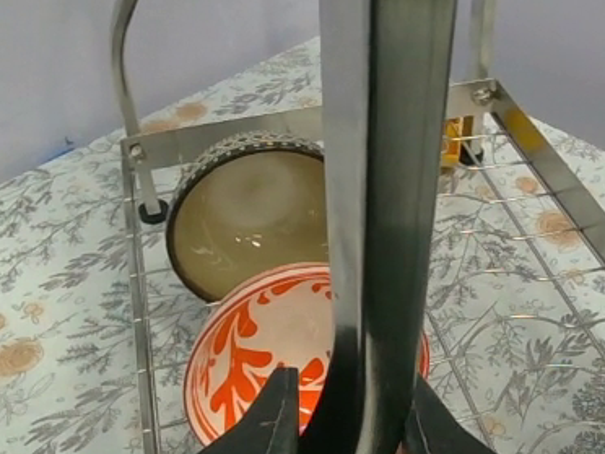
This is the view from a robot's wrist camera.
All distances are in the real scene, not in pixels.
dist the spot at (91, 130) to the spot at (352, 311) = 58.0 centimeters.
the spot at (509, 352) depth = 43.1 centimeters.
point-to-point distance the spot at (241, 432)–the spot at (225, 160) = 33.8 centimeters.
distant one of the spot at (225, 160), the spot at (241, 432) = The spot at (225, 160).
closer to camera (the spot at (91, 130) vs the spot at (352, 311)) = The spot at (352, 311).
